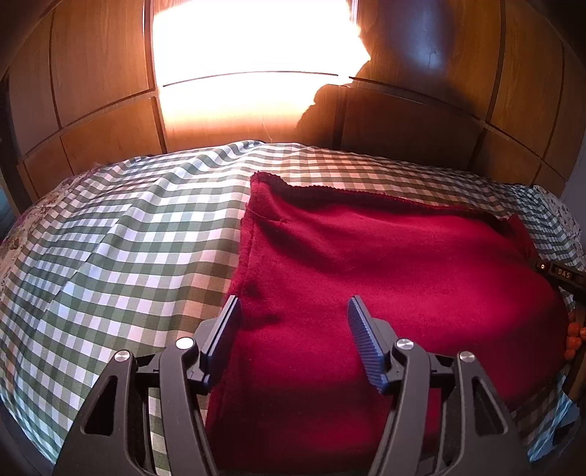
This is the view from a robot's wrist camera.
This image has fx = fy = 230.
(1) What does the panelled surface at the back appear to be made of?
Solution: It seems to be made of brown wood.
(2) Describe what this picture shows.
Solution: A dark red piece of fabric lies on a green and white checked cloth in front of brown wooden panels, with two black gripper fingers in the foreground and part of another gripper at the right edge.
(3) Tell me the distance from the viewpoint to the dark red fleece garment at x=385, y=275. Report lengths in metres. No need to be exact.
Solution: 0.16
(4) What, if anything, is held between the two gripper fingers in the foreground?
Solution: Nothing appears to be held
